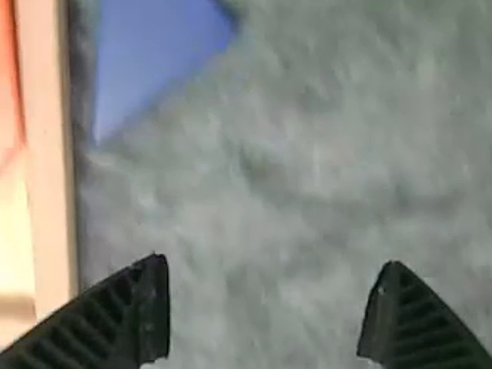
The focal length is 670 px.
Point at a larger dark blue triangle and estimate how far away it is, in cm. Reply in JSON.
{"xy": [164, 24], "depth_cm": 16.2}
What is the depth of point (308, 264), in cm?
19.0
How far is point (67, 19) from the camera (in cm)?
17.3
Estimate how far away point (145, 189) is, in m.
0.186
